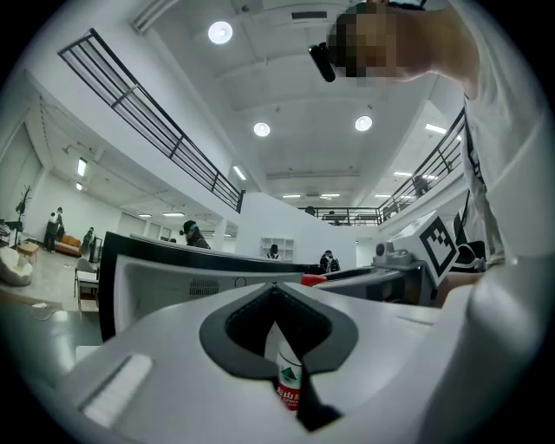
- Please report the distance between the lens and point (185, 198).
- 108.2 inches
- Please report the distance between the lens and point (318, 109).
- 140.7 inches
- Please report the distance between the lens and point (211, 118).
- 130.4 inches
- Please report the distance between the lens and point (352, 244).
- 152.5 inches
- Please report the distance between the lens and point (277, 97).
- 132.8 inches
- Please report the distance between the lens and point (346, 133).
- 164.2 inches
